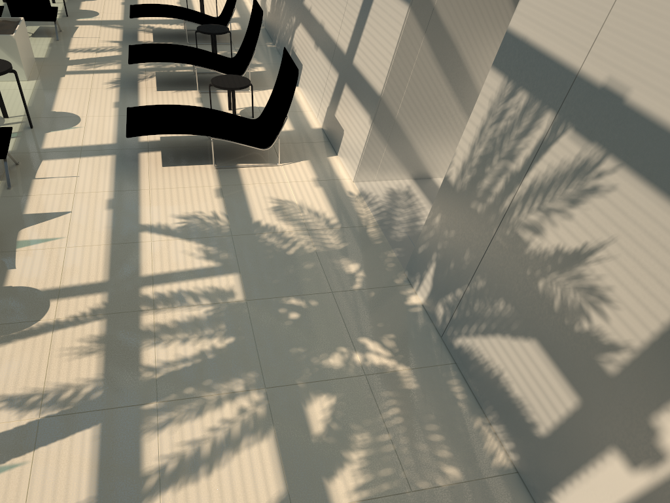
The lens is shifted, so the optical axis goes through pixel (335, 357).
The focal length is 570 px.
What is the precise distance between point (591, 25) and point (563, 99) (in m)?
0.44

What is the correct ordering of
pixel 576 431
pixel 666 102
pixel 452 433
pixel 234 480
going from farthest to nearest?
1. pixel 452 433
2. pixel 234 480
3. pixel 576 431
4. pixel 666 102

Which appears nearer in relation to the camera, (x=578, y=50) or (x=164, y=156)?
(x=578, y=50)

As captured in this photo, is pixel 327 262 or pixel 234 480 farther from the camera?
pixel 327 262

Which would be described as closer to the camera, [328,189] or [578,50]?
[578,50]

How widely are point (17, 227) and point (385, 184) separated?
13.7ft

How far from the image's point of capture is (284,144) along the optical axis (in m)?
7.83

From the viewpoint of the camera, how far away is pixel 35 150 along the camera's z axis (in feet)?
23.6

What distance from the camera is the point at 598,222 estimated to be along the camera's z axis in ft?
11.4

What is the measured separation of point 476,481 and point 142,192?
499 cm

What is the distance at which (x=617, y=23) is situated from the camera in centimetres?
339

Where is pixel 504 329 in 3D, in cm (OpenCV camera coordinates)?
(126, -21, 426)

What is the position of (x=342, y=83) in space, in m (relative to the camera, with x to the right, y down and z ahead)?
(0.10, -3.66, 7.62)

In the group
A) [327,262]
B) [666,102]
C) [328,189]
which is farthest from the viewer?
[328,189]

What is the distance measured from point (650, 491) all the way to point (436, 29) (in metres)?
5.28

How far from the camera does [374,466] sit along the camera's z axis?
13.2 ft

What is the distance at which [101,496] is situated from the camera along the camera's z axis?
3.69m

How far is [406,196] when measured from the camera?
6961 millimetres

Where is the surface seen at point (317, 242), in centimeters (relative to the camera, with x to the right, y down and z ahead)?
(-19, -123, 608)

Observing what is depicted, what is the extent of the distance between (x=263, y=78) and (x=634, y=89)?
779cm

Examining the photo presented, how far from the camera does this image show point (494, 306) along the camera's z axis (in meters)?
4.38

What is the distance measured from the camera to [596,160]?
350 centimetres

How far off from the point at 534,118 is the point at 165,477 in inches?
141
